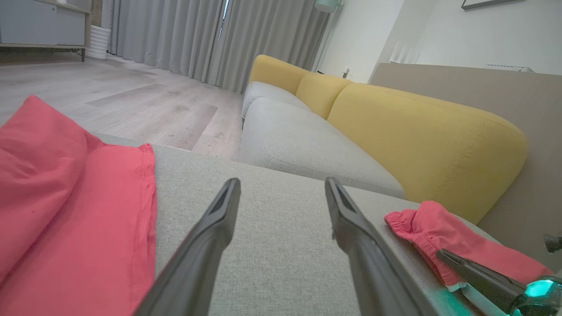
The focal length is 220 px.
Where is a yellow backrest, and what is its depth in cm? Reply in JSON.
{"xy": [449, 148], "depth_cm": 70.7}
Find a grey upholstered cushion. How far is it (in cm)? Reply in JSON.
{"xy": [293, 144], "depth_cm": 71.8}
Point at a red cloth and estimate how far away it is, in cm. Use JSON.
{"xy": [55, 281], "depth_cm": 14.0}
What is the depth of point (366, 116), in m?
1.201
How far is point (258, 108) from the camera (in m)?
1.223
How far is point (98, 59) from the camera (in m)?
2.416
